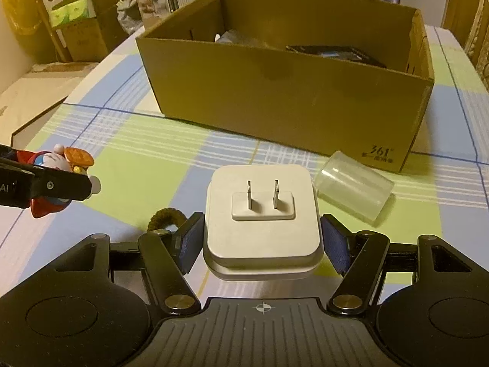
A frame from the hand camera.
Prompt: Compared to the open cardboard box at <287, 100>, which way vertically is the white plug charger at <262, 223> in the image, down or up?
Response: down

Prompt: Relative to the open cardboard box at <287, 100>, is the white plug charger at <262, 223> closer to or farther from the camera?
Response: closer

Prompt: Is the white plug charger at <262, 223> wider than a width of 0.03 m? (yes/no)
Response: yes

